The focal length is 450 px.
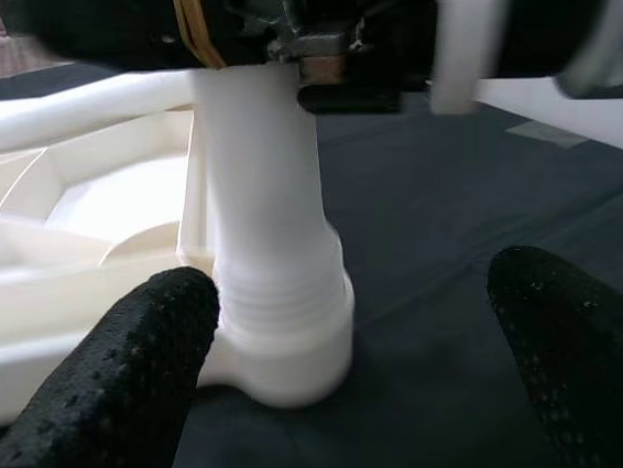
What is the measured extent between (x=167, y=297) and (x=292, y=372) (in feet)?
0.345

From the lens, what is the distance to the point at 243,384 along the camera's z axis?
18.9cm

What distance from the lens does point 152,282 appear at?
0.287ft

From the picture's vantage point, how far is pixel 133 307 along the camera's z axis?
7.7 cm

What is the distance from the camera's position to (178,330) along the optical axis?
0.260ft

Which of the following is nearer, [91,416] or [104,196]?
[91,416]

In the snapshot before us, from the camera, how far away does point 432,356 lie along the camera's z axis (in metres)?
0.203

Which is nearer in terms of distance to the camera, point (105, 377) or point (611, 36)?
point (105, 377)

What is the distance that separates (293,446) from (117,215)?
0.210 m

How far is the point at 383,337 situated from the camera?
0.215m

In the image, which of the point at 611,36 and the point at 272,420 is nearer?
the point at 611,36

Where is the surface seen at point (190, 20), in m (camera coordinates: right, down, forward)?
(-0.024, -0.043, 0.091)

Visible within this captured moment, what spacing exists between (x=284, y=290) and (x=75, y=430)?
0.352 feet

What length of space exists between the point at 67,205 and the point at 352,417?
262mm

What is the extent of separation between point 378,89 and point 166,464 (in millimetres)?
84

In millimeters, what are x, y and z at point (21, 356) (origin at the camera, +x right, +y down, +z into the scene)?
(-105, 44, 163)

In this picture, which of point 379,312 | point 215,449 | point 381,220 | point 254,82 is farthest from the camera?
point 381,220

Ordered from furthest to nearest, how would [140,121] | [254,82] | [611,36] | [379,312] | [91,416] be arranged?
[140,121], [379,312], [254,82], [611,36], [91,416]

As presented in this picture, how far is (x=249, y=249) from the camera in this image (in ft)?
0.510

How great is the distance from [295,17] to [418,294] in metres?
0.179

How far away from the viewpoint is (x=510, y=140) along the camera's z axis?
16.13 inches

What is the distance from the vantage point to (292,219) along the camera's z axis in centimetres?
15.1

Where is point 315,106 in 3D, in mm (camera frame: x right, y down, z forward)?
(1, -32, 113)
